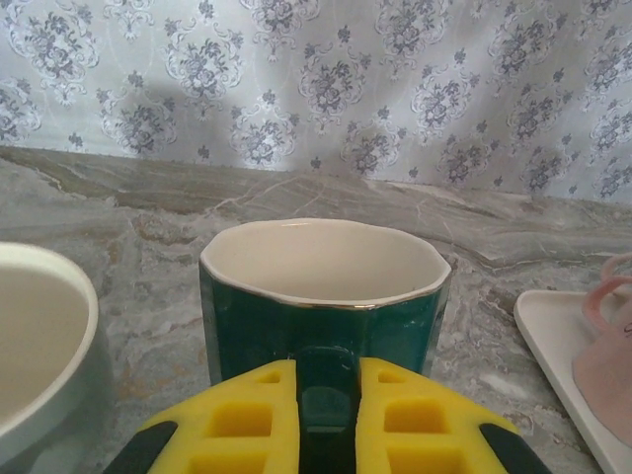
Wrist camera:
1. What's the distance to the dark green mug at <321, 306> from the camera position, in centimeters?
approx. 9.8 cm
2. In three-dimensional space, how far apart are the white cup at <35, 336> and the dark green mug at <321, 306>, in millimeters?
approx. 130 mm
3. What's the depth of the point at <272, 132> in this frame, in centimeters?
approx. 38.8 cm
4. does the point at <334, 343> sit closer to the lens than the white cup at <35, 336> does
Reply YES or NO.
YES
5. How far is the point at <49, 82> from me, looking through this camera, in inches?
approx. 12.8 in
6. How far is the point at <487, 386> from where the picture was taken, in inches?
approx. 10.4 in
